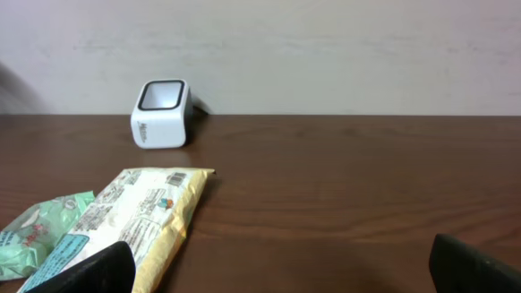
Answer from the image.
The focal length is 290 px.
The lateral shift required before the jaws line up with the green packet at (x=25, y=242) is 240 mm left.
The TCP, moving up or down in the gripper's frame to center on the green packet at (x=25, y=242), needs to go 113 mm down.
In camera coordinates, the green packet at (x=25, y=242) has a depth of 273 mm.
